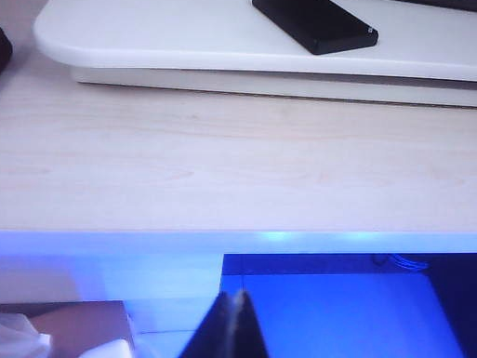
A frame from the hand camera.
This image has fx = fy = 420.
Input: how far from the white raised platform are the gripper tips right now
Answer in inches.
Output: 14.6 inches
Input: Which way, and how far, should the hand shift sideways to be centered on the portable hard drive (inches)?
Output: Right 1.7 inches
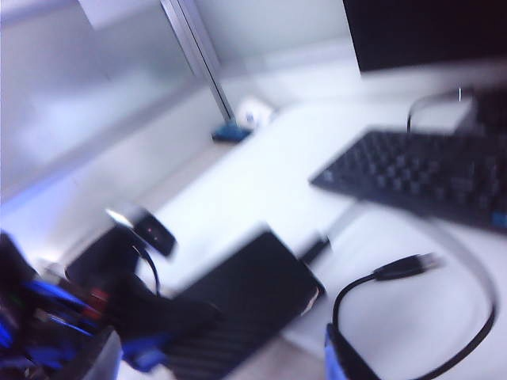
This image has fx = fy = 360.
Input: how far from the drive at pixel [245, 292] are the gripper tips right now
Answer in inches.
Output: 6.2 inches
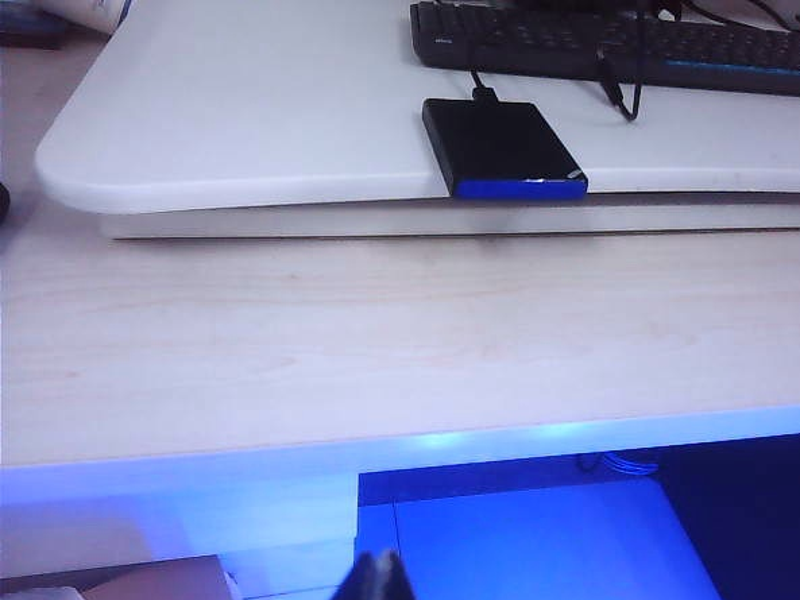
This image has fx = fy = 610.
Input: how far from the white riser board at pixel [244, 122] are the gripper tips right now
Answer in inches.
Output: 14.0 inches
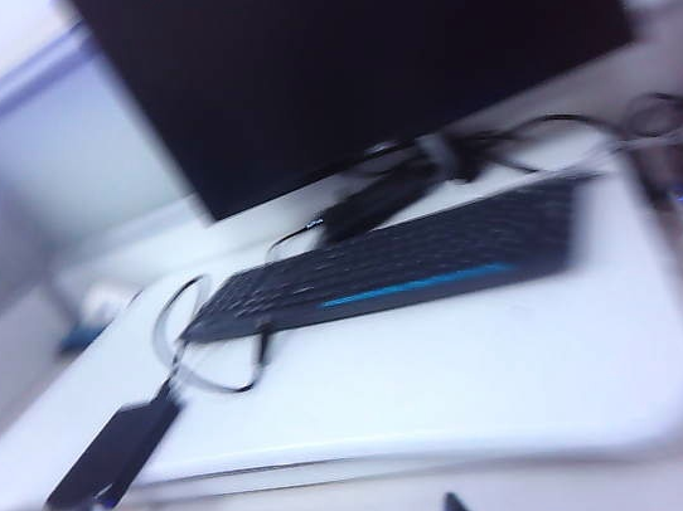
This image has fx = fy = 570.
Input: how far from the white board at pixel [449, 380] are the gripper tips right now
Answer in inches.
Output: 12.4 inches
